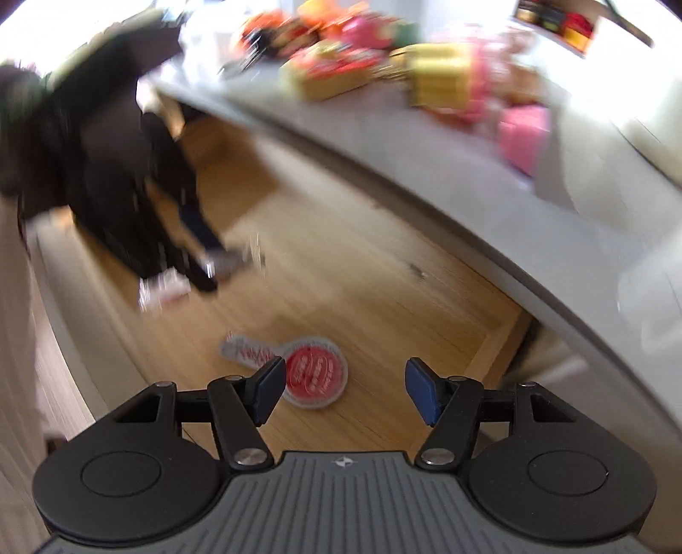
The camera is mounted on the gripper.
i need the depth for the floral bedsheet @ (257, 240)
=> Not in frame
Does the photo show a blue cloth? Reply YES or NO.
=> NO
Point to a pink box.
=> (524, 137)
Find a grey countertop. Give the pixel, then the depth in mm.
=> (426, 171), 151mm
